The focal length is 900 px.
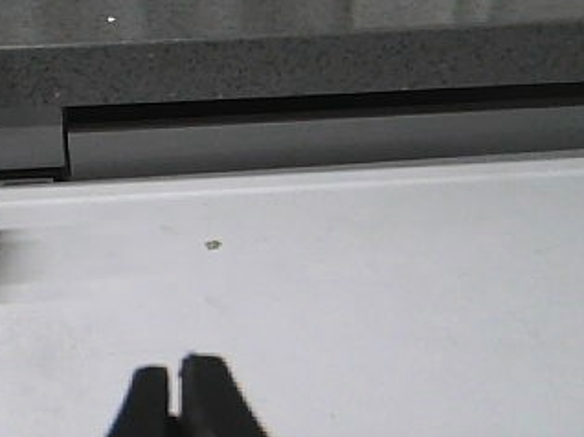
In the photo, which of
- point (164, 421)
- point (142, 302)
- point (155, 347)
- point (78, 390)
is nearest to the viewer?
point (164, 421)

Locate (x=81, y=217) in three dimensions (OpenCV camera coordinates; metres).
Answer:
(-0.126, 0.000, 0.535)

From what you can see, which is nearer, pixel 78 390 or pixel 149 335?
pixel 78 390

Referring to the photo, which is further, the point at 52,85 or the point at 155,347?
the point at 52,85

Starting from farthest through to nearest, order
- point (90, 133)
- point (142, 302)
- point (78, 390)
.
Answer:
point (90, 133) → point (142, 302) → point (78, 390)

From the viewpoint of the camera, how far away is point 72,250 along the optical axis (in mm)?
502

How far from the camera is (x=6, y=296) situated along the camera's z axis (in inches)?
18.07

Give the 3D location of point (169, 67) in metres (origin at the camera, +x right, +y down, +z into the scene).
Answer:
(-0.072, -0.090, 0.530)

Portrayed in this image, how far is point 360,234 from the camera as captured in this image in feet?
1.74

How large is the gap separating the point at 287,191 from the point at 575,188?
0.18 metres

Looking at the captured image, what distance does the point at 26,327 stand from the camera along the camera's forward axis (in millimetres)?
437

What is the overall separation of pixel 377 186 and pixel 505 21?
12.4cm

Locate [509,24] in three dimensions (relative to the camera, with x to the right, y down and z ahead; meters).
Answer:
(0.128, -0.115, 0.557)

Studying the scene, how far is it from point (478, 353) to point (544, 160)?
223 millimetres

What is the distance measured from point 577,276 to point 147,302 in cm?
22.4

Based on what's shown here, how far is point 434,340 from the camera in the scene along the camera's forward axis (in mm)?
444

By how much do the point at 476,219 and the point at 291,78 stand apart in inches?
5.38

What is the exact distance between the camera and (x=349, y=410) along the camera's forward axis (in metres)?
0.40

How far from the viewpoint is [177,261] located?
497 mm

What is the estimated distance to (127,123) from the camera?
1.879ft

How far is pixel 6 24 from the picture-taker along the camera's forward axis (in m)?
0.54

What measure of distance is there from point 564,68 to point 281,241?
0.21 metres

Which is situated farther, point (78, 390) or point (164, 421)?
point (78, 390)
